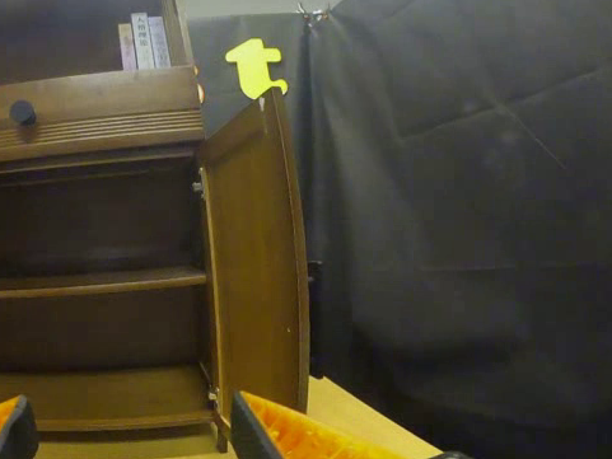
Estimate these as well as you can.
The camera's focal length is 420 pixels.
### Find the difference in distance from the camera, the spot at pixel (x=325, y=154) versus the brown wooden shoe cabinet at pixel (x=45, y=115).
0.851m

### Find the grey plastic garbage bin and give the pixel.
This photo doesn't show any grey plastic garbage bin.

